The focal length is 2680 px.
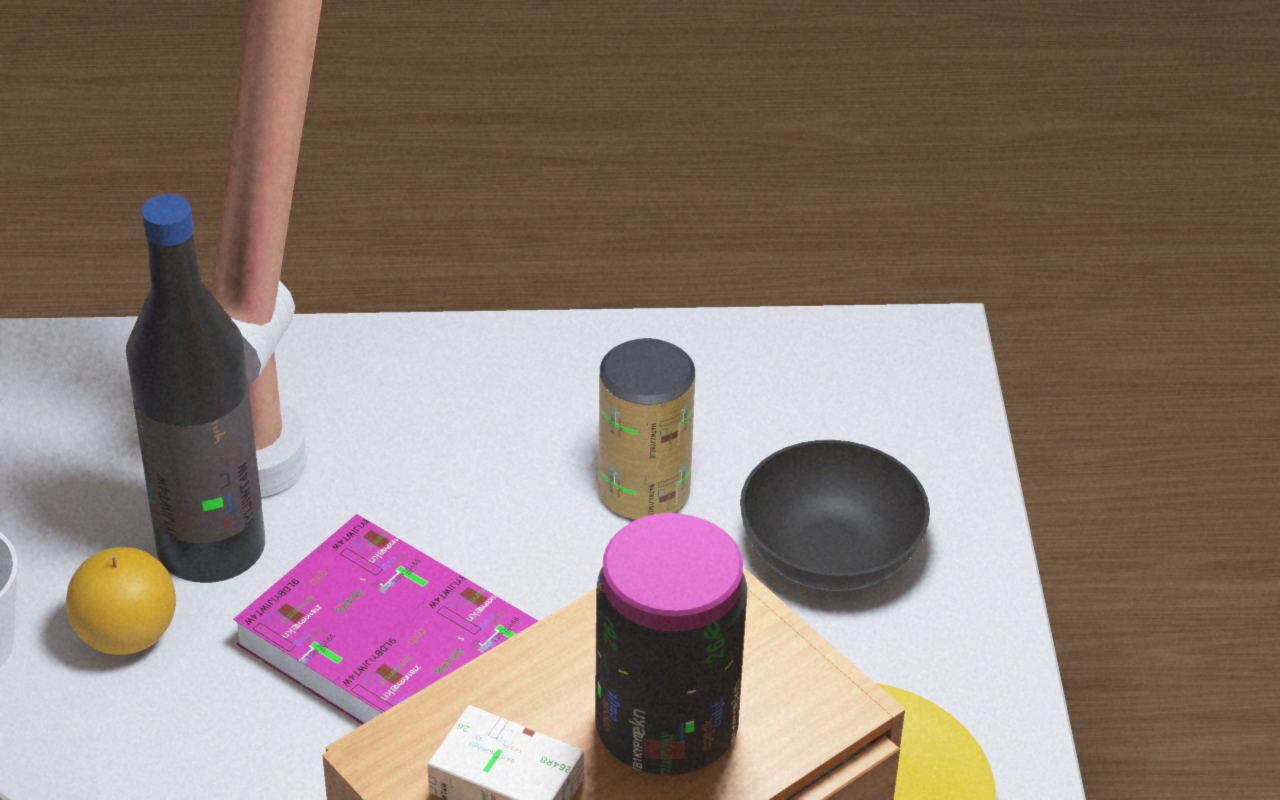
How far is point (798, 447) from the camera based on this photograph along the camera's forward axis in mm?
1890

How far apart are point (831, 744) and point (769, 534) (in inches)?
18.97

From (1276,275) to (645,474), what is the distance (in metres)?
1.770

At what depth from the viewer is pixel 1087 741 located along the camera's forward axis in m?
2.859

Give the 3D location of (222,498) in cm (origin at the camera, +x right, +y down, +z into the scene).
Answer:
(-28.0, 6.6, 179.6)

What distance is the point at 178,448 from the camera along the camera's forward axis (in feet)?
5.765

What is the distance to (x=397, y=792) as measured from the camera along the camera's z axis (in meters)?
1.373

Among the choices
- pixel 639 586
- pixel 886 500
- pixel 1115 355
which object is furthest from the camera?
pixel 1115 355

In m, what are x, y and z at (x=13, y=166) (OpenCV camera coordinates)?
(-0.826, -0.308, 3.535)

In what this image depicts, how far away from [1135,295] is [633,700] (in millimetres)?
2157

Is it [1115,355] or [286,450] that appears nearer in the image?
[286,450]

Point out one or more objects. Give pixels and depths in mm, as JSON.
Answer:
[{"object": "jar", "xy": [669, 643], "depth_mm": 1307}, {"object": "bowl", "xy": [834, 513], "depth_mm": 1899}]

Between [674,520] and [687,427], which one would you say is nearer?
[674,520]

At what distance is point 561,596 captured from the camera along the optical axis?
6.047 ft

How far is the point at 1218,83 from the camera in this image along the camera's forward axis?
12.187 feet

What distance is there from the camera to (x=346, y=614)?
5.881 feet

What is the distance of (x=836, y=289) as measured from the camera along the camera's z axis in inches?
133.26

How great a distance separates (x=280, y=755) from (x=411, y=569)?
163 mm
